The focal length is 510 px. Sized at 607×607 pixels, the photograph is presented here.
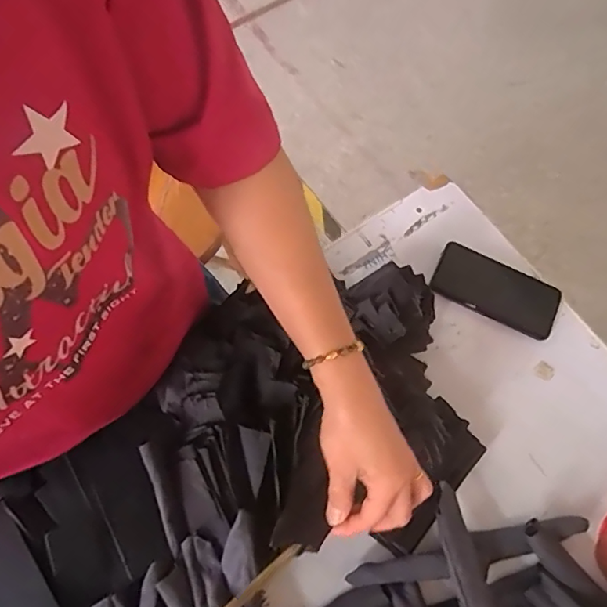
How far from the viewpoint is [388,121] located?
5.822ft

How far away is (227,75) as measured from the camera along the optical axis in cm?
32.9

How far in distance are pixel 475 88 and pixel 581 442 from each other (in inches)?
61.01

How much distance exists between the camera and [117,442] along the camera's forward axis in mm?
625

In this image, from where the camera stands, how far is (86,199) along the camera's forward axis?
284 mm

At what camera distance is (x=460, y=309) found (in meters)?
0.683

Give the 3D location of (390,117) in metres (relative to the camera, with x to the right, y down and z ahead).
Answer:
(0.300, -0.644, 1.778)

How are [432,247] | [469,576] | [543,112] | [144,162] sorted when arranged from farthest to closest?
[543,112]
[432,247]
[469,576]
[144,162]

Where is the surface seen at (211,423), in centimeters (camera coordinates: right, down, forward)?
(-10.1, 13.2, 56.7)

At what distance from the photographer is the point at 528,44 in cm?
189.2

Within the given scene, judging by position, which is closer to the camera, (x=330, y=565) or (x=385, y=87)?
(x=330, y=565)

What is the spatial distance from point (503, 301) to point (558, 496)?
24.5 centimetres

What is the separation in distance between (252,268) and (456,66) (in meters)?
1.786

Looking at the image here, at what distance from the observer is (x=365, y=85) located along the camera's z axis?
1824mm

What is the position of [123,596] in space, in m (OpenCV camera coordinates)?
(-0.181, 0.295, 0.517)

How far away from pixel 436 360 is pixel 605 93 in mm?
1637

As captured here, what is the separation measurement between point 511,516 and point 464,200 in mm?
423

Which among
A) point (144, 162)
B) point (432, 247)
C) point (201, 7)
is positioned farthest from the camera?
point (432, 247)

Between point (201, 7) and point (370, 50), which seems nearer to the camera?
point (201, 7)

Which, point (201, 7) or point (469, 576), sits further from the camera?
point (469, 576)

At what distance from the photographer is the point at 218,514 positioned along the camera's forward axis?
0.538 meters

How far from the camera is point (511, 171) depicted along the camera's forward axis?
1691 mm

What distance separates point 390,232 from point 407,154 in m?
1.098
